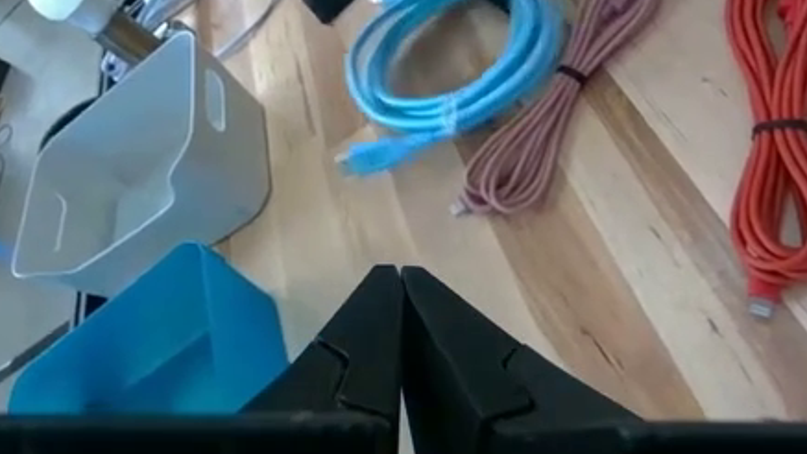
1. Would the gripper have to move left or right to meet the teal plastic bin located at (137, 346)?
Left.
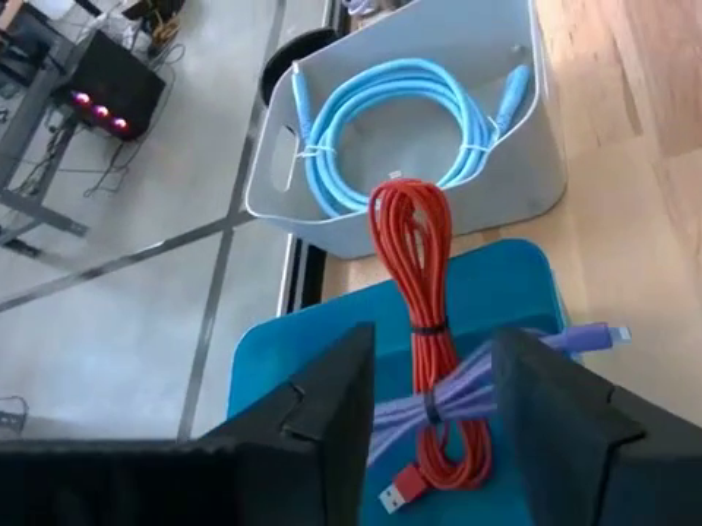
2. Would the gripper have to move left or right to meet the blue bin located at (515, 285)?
Right.
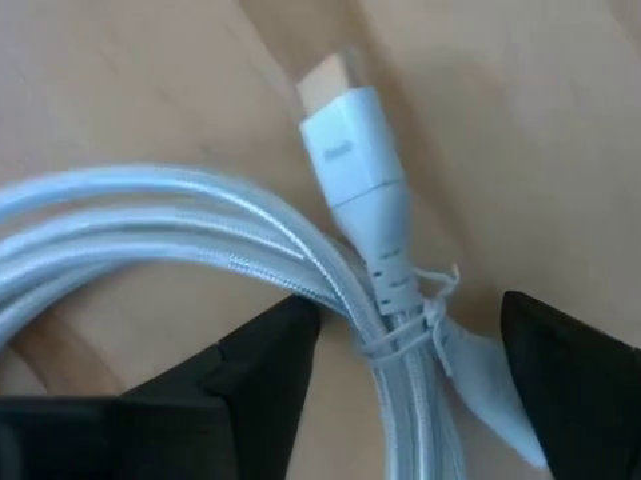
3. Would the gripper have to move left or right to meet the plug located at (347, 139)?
Left.
